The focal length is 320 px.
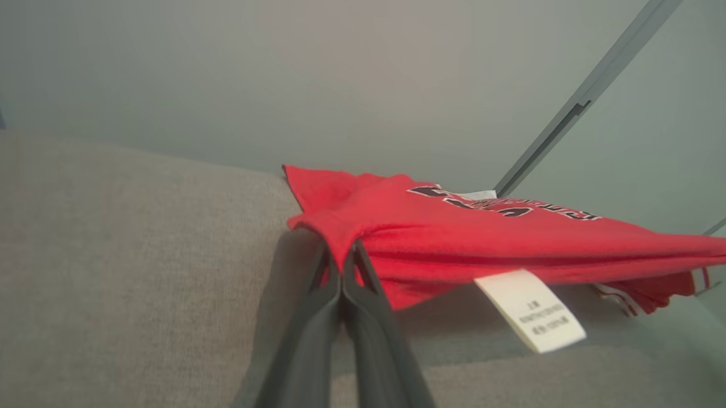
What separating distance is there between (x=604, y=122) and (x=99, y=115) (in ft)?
2.961

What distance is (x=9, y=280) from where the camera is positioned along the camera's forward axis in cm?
13.9

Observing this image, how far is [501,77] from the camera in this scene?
56.9cm

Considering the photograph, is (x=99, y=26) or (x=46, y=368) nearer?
(x=46, y=368)

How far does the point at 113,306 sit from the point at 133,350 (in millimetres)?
28

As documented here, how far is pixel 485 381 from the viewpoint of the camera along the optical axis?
0.688 feet

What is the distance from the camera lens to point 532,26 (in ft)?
1.714

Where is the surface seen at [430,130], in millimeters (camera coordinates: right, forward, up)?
(124, 601, 135)

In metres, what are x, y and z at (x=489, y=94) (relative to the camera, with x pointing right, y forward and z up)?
(0.227, 0.587, 0.196)

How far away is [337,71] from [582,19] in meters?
0.412

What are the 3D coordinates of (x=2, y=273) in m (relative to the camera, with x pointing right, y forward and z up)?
(-0.182, 0.140, -0.034)

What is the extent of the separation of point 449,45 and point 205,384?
21.03 inches

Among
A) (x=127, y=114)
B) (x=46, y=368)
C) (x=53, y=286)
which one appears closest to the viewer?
(x=46, y=368)

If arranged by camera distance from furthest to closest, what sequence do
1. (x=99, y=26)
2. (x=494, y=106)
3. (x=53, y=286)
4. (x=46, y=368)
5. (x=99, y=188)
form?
1. (x=494, y=106)
2. (x=99, y=26)
3. (x=99, y=188)
4. (x=53, y=286)
5. (x=46, y=368)

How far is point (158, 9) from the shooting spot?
1.204 ft

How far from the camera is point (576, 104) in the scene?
0.641 meters

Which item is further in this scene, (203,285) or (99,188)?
(99,188)

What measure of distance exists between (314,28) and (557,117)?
0.521m

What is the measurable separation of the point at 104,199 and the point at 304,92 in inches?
13.32

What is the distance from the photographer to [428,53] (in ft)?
1.650

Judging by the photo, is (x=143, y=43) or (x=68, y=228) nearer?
(x=68, y=228)

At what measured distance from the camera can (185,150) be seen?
0.489m

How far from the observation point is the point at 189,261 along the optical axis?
0.193 metres
